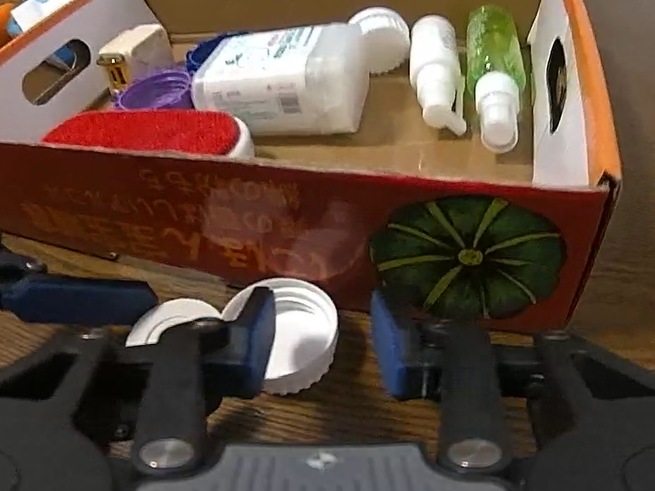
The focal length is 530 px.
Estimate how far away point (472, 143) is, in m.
0.25
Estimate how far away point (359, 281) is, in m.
0.17
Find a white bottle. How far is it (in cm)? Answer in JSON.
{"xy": [433, 70], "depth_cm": 26.8}
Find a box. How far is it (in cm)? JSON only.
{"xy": [398, 203], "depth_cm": 14.3}
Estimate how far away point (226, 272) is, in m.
0.20
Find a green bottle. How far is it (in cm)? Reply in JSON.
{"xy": [496, 70], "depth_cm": 25.7}
